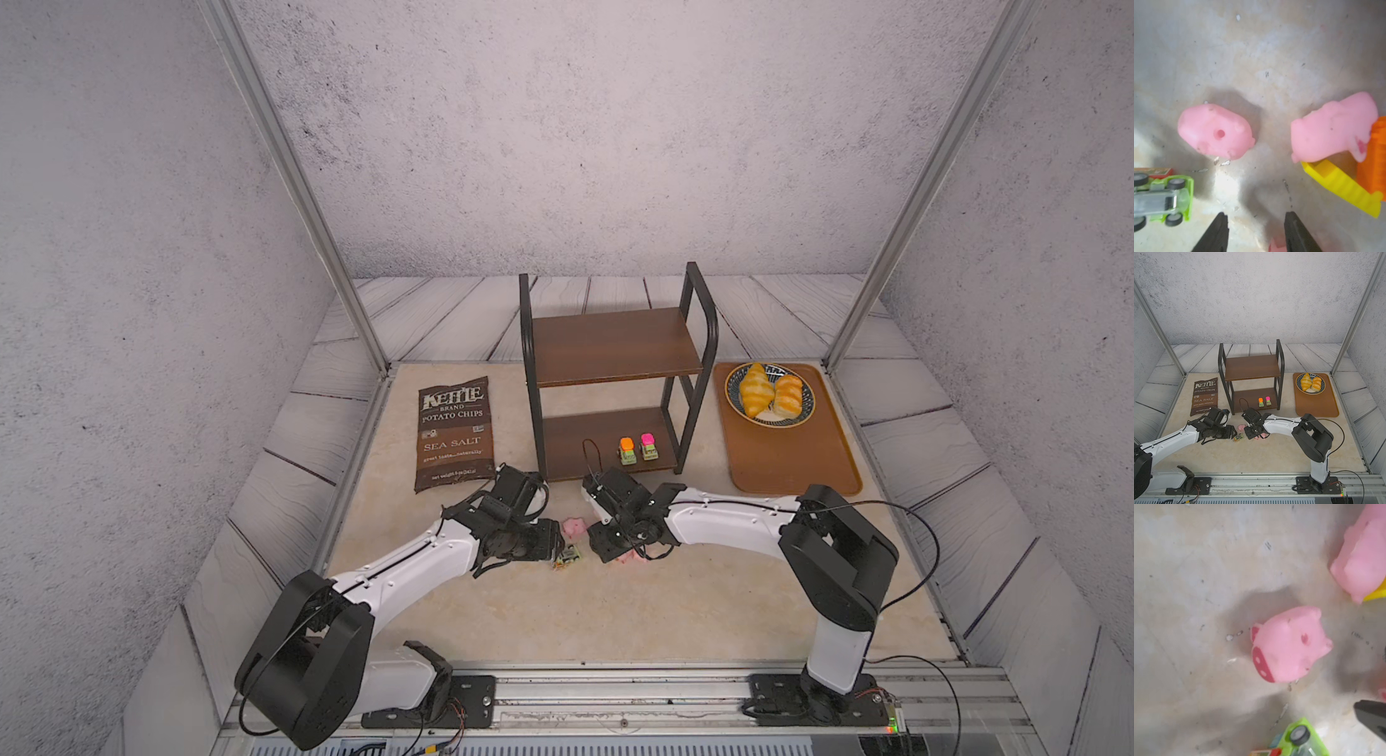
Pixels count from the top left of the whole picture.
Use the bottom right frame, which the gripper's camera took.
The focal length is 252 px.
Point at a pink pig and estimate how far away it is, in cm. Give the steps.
Location: (1290, 644)
Opposite edges: (1277, 614), (1303, 676)
Apparent size = √((1303 − 1277)² + (676 − 614)²) = 67 px
Actual size ≈ 3.0 cm
Depth = focal length × actual size ÷ apparent size = 252 × 3.0 ÷ 67 = 11.3 cm
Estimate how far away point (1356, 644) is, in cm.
16.4
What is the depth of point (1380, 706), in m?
0.124
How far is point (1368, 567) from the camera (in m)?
0.126
